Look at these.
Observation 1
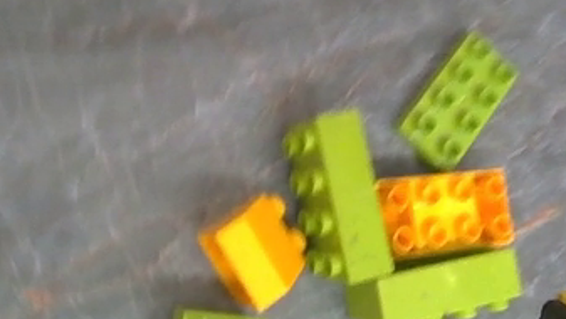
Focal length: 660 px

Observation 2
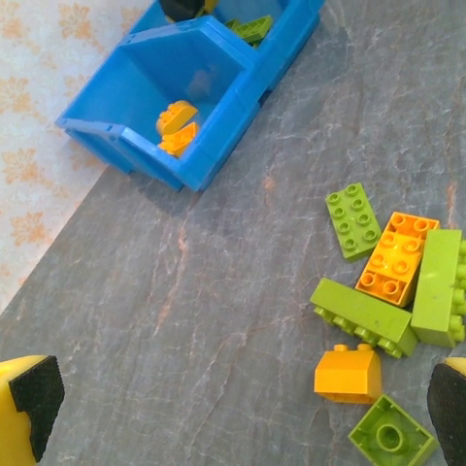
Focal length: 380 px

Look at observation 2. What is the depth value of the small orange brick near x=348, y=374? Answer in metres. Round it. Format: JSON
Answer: {"answer_m": 0.22}
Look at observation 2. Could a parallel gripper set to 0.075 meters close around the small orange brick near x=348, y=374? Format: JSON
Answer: {"answer": true}
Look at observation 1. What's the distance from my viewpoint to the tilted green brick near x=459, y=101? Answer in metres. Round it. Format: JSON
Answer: {"answer_m": 0.30}
